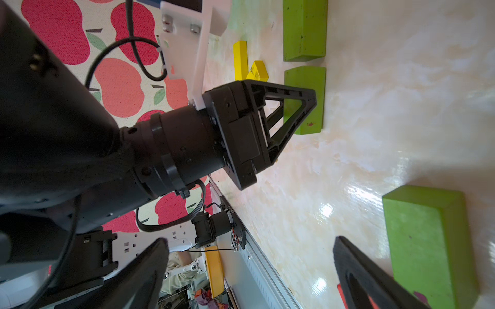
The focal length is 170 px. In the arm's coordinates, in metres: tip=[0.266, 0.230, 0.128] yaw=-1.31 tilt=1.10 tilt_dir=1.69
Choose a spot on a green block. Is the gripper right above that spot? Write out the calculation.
Green block: at (305, 13)
Going straight down, the gripper lands at: (377, 191)
Error right in the picture: about -0.073 m
Error up in the picture: about 0.134 m
Picture right, in the arm's axes = (cos(yaw), sin(yaw)) = (cos(-1.31), sin(-1.31)) = (0.258, -0.966)
Picture up, in the arm's axes = (-sin(yaw), cos(yaw)) = (0.966, 0.258)
Move = error right * picture right + error up * picture up = -0.073 * (0.258, -0.966) + 0.134 * (0.966, 0.258) = (0.111, 0.105) m
New position = tip + move = (0.266, 0.230) + (0.111, 0.105) = (0.377, 0.335) m
Length of the move = sqrt(0.111^2 + 0.105^2) = 0.153 m
Lined up (within 0.02 m)? 0.153 >= 0.02, so no
